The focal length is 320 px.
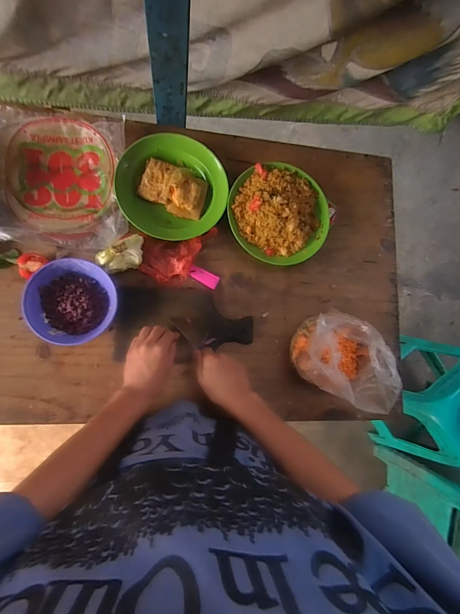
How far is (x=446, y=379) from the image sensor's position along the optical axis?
3.780 ft

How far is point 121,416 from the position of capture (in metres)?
0.466

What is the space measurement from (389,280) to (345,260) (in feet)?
0.390

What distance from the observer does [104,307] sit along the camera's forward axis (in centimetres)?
59.4

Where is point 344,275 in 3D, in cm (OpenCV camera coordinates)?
(26.2, -7.2, 72.9)

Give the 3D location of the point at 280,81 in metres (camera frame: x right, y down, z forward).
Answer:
(0.127, -0.566, 0.803)

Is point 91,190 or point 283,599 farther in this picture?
point 91,190

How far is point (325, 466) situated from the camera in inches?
16.93

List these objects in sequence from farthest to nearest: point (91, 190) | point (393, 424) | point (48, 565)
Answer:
point (393, 424)
point (91, 190)
point (48, 565)

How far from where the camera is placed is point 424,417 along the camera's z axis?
1157 millimetres

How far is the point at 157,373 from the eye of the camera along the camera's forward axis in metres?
0.523

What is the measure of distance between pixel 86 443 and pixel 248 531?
275 millimetres

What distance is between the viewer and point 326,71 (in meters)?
0.766

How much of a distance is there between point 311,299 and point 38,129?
64.6 cm

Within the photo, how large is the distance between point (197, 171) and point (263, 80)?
352 mm

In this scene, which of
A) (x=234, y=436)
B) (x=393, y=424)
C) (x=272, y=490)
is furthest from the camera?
(x=393, y=424)

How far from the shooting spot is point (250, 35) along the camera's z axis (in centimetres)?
69.7

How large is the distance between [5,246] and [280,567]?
651 mm

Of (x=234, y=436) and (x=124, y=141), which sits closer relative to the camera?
(x=234, y=436)

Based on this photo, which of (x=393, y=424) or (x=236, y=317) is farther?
(x=393, y=424)

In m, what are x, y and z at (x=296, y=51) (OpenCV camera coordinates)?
(0.144, -0.555, 0.696)

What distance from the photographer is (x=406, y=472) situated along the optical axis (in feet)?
4.596

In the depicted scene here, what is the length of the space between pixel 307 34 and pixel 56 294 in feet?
2.376
